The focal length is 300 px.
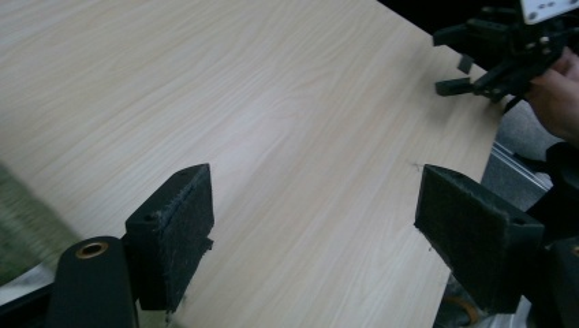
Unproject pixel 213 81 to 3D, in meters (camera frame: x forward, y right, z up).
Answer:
(0.348, -0.089, 0.098)

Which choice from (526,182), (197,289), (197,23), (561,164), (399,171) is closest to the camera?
(197,289)

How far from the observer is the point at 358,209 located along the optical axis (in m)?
0.315

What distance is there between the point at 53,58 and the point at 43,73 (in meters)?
0.023

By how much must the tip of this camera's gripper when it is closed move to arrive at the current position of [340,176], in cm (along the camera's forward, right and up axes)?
(21.5, 4.7, -0.7)

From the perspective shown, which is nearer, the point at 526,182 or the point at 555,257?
the point at 555,257

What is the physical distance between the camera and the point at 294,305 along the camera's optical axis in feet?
0.847

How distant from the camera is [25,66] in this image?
0.302m

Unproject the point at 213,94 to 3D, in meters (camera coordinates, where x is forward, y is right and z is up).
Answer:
(0.339, -0.087, 0.079)

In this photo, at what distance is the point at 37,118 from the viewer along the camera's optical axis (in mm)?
280

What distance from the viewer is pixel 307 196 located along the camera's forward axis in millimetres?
309

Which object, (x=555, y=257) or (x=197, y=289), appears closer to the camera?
(x=555, y=257)

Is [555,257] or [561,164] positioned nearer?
[555,257]

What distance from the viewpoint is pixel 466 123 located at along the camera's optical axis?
421 mm

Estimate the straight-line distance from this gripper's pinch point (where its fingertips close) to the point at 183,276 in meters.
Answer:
0.056

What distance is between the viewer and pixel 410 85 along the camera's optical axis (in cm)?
43.3

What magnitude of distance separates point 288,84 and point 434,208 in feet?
1.018

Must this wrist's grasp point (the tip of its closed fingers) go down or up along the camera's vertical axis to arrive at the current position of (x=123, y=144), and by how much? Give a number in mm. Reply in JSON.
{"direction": "up", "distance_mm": 27}

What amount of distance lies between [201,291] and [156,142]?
150 mm

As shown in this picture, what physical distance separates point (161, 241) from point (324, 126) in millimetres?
305

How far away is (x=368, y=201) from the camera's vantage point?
1.058 feet

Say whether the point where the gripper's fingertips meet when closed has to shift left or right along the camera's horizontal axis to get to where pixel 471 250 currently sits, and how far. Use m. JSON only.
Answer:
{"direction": "right", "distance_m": 0.038}

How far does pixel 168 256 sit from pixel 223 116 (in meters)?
0.274

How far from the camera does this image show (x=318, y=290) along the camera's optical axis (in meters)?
0.269

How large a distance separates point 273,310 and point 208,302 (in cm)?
5.6

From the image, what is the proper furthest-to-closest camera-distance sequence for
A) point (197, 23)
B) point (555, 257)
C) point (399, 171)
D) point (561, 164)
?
1. point (561, 164)
2. point (197, 23)
3. point (399, 171)
4. point (555, 257)

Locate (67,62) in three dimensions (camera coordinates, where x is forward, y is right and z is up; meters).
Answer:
(0.315, -0.238, 0.110)
